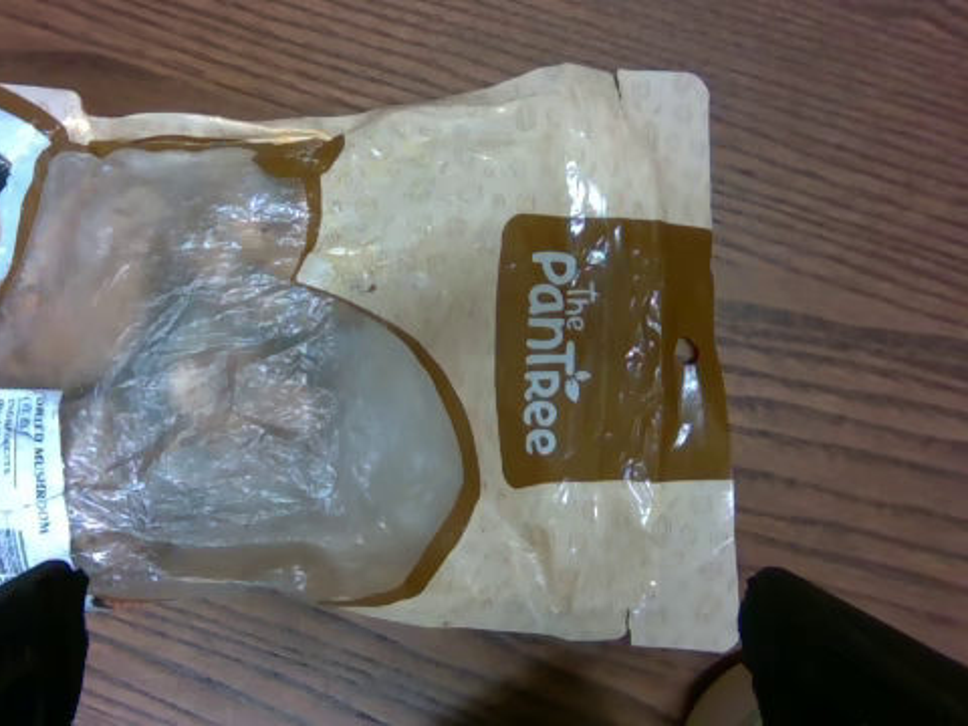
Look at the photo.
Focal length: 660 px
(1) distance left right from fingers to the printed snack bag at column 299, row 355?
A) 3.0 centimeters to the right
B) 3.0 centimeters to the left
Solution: B
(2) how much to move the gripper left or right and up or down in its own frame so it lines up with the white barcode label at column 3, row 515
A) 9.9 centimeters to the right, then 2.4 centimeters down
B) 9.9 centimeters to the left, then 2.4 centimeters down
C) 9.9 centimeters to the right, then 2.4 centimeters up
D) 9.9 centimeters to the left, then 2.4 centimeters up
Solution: B
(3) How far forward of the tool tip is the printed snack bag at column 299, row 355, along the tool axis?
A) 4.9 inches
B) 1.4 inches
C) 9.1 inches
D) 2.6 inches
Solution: D
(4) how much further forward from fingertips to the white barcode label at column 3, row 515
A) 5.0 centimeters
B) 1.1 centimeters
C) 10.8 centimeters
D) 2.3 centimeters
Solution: A
